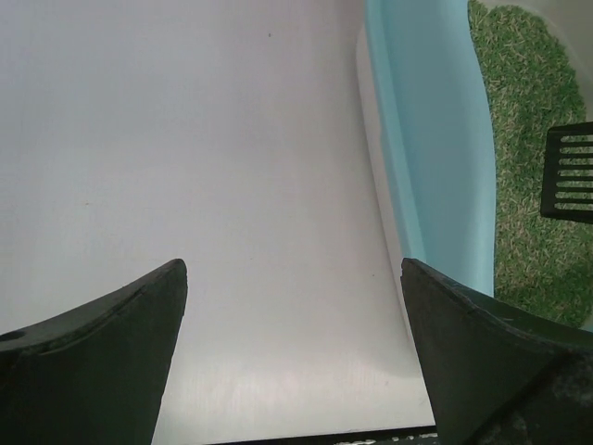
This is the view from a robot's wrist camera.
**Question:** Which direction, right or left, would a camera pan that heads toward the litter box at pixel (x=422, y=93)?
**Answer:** Right.

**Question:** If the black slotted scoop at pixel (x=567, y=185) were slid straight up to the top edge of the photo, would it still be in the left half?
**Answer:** No.

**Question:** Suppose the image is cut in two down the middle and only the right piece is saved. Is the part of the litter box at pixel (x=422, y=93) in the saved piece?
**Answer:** Yes.

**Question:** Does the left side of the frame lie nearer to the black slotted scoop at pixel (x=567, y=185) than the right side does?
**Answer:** No.

